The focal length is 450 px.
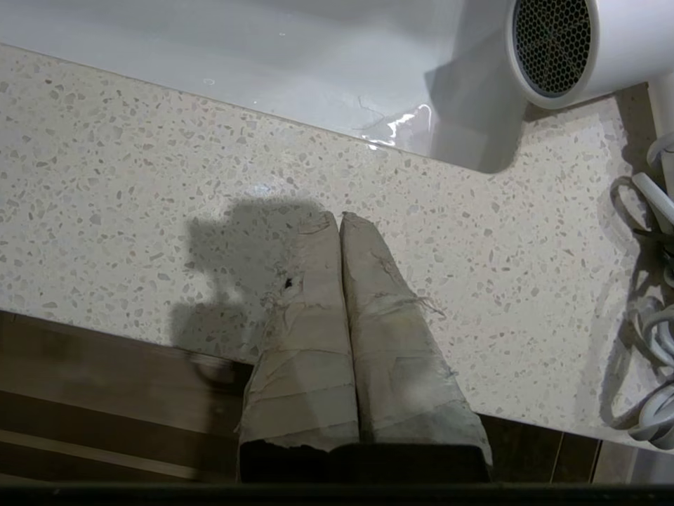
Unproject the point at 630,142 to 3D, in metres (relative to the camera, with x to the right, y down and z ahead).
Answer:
(0.170, -0.065, 0.278)

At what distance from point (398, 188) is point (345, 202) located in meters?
0.030

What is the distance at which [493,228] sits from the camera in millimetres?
260

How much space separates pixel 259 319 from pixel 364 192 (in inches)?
3.42

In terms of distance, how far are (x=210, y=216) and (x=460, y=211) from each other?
0.135m

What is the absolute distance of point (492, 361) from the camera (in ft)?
0.861

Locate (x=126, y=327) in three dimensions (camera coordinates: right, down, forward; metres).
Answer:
(-0.107, 0.038, 0.221)

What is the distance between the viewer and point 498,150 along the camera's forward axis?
0.275m

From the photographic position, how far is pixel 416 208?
249mm

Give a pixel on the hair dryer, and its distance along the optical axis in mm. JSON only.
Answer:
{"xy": [605, 41], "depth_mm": 203}

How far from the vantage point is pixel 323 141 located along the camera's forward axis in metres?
0.238

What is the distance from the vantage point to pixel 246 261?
231mm

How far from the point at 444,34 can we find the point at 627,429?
1.012 feet

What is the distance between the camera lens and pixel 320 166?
238 mm

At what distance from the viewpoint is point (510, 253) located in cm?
26.2
